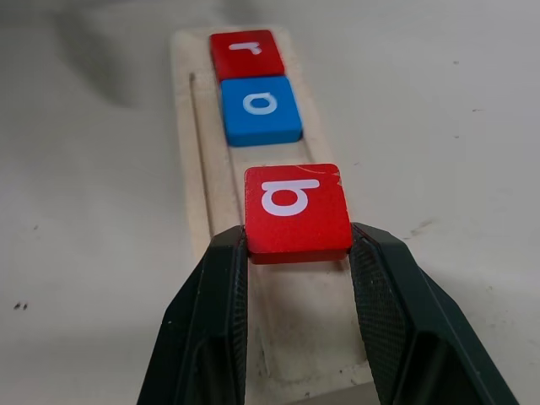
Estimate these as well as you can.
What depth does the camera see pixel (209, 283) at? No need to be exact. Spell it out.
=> seven centimetres
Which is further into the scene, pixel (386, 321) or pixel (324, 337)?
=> pixel (324, 337)
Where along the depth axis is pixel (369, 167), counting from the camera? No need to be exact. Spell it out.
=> fourteen centimetres
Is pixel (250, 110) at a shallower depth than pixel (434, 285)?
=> no
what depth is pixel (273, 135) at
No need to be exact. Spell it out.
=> fourteen centimetres
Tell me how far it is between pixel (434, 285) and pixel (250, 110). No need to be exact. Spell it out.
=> ten centimetres
